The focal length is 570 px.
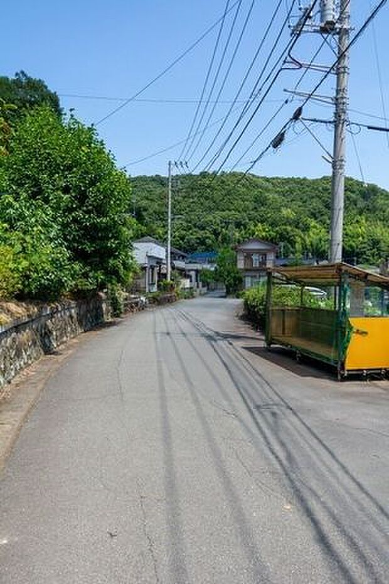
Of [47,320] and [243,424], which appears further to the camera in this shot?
[47,320]

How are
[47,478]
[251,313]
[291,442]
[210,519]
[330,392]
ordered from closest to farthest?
[210,519] < [47,478] < [291,442] < [330,392] < [251,313]

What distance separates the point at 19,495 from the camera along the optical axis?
4.93 metres

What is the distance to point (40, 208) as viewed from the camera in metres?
16.0

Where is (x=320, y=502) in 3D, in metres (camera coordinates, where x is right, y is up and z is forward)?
(1.08, -1.80, 4.83)

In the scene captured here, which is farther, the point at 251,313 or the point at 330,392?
the point at 251,313

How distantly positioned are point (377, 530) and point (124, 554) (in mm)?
1923

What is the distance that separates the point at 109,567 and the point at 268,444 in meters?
3.18

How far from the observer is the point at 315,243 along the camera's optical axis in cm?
7519

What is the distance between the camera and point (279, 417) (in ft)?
25.7

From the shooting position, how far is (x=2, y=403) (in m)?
8.37

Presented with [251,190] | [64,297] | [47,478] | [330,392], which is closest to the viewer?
[47,478]

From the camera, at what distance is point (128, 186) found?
68.6 ft

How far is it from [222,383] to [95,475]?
5.00 meters

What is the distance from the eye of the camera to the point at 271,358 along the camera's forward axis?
1388cm

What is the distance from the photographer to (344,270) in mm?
10930

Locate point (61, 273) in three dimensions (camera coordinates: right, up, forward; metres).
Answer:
(-3.30, 0.46, 14.06)

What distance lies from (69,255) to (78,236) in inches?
101

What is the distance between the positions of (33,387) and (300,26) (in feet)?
29.2

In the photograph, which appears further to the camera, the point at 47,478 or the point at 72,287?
the point at 72,287

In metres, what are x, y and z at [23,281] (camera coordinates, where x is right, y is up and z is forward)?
(-3.93, 0.25, 13.01)

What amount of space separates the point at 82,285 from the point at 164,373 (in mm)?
9741

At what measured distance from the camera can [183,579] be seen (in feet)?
11.7
